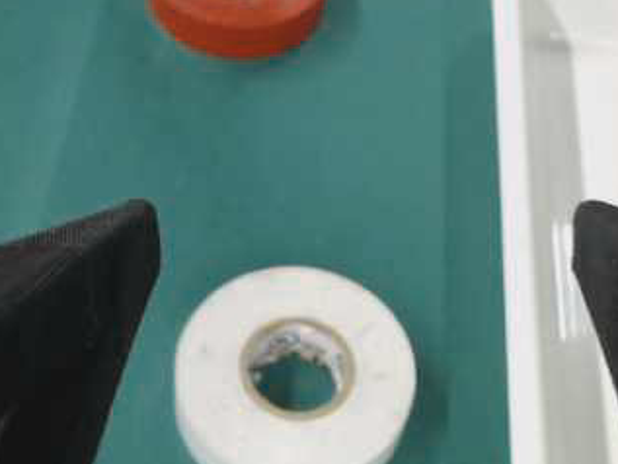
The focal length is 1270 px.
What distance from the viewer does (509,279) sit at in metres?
0.40

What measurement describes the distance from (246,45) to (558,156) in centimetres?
12.8

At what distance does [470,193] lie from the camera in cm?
47.1

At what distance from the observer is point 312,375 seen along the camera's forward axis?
1.394 feet

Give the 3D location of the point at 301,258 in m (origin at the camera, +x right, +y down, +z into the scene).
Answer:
(-0.003, 0.009, 0.447)

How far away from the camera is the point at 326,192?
0.47m

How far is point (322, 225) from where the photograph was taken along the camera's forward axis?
1.497 ft

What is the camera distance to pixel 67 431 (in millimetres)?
130

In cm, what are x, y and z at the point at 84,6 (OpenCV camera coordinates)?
(-8.9, -8.9, 50.4)

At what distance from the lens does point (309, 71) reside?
19.55 inches

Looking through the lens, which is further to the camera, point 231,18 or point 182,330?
point 231,18

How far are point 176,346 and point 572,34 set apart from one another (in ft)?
0.70

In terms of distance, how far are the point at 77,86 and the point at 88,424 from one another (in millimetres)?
362

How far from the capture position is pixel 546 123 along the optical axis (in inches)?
19.36

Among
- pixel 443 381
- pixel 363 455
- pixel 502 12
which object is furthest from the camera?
pixel 502 12

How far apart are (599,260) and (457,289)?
0.30 metres

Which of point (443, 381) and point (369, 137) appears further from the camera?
point (369, 137)

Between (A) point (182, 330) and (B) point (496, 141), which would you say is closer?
(A) point (182, 330)

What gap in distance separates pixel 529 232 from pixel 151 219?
0.27 m

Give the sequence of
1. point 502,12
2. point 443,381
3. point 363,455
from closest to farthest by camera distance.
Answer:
point 363,455, point 443,381, point 502,12

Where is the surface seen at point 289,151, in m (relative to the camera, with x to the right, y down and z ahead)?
(-0.007, -0.030, 0.474)

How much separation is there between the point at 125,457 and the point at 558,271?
6.49 inches

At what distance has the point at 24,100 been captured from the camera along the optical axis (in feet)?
1.56
